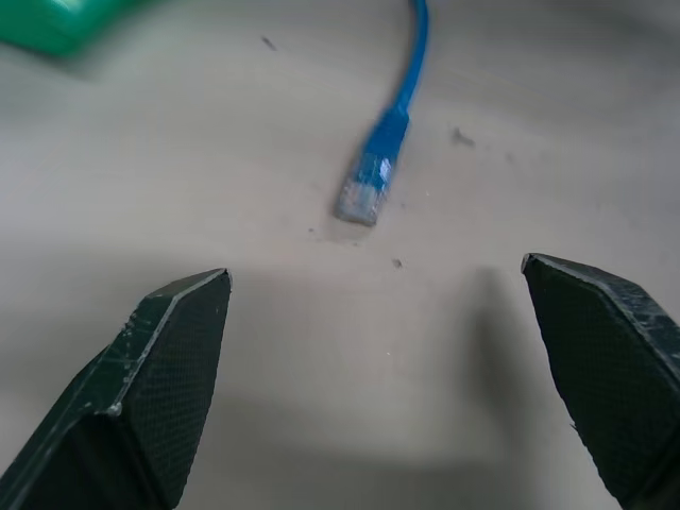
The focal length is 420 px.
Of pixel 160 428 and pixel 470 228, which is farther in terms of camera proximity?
pixel 470 228

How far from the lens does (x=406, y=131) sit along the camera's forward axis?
12.7 centimetres

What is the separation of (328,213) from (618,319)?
74 millimetres

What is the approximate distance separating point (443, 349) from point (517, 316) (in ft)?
0.07

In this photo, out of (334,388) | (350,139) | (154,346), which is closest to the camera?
(154,346)

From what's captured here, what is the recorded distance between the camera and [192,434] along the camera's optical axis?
0.254 ft

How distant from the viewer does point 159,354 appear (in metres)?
0.06

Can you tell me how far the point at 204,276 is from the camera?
0.09 meters

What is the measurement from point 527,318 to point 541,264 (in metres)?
0.02

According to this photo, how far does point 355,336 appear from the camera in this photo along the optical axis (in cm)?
10.3

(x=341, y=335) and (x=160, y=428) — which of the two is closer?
(x=160, y=428)

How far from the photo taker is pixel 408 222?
0.12 m

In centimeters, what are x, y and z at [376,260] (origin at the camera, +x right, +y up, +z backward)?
(1.0, -0.1, -11.3)

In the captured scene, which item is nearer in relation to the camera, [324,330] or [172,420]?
[172,420]

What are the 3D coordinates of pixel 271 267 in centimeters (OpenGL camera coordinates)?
(-1.8, -0.3, -11.0)

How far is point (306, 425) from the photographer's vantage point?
91 mm

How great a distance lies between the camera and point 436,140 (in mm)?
128

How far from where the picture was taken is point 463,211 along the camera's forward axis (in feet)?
0.39

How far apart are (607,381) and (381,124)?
0.295ft

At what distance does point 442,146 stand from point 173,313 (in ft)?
0.31

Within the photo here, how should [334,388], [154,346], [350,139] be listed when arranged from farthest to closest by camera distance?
[350,139], [334,388], [154,346]

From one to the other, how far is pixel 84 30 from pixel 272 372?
4.82 inches

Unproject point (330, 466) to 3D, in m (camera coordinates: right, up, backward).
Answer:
(-0.002, -0.044, -0.087)
